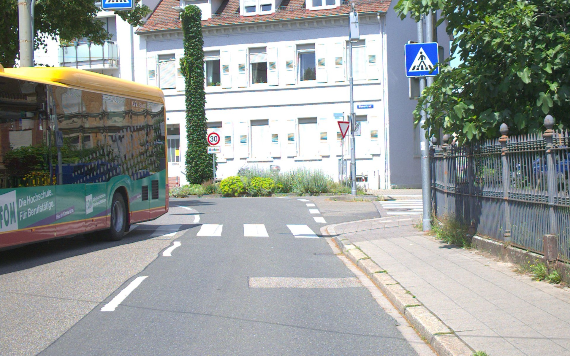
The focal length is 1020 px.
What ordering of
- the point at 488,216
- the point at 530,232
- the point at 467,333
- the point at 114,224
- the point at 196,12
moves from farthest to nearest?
the point at 196,12 > the point at 114,224 > the point at 488,216 > the point at 530,232 > the point at 467,333

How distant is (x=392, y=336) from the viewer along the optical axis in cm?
874

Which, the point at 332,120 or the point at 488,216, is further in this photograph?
the point at 332,120

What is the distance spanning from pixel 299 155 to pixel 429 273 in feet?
123

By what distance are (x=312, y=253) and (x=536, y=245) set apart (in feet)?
19.9

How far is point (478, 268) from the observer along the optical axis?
12585mm

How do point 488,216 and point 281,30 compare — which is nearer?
point 488,216

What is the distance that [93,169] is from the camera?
58.1 ft

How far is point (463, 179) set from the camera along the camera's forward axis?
52.5 feet

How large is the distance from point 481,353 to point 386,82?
1626 inches

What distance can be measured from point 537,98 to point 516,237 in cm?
280

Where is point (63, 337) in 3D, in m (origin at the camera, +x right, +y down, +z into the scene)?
(-1.87, 1.37, 8.63)

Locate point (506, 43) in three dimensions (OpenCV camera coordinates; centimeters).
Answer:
(283, -164, 1287)

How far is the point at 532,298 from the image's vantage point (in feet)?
32.2

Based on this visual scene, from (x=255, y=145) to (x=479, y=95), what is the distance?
36098 millimetres

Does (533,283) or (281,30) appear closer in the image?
(533,283)

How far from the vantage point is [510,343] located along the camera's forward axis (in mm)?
7821

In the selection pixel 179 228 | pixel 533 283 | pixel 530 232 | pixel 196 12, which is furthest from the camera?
pixel 196 12

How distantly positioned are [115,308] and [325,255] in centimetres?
711

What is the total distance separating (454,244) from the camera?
15.7 m

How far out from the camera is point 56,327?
30.1 ft

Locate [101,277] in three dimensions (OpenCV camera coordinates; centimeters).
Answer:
(-233, 131, 1305)

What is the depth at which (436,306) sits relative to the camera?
389 inches
